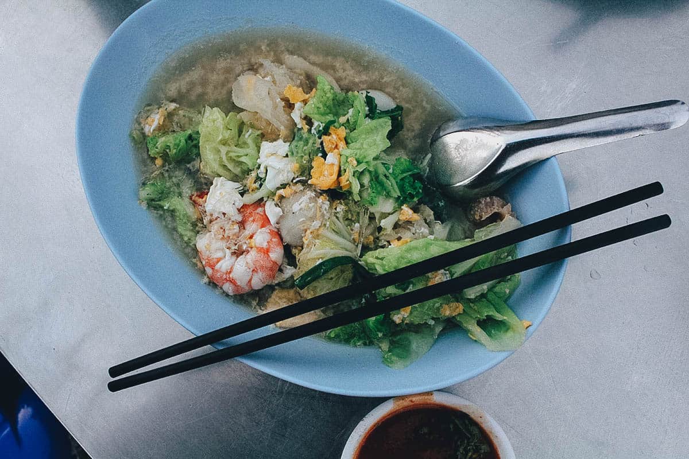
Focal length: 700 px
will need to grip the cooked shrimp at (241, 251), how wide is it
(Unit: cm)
3.7 centimeters.

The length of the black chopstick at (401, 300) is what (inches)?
9.1 inches.

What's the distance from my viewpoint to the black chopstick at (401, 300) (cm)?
27.7 centimeters.

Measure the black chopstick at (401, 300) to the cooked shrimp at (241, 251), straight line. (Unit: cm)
8.3 centimeters.

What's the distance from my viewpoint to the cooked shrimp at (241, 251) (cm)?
31.7 centimeters.

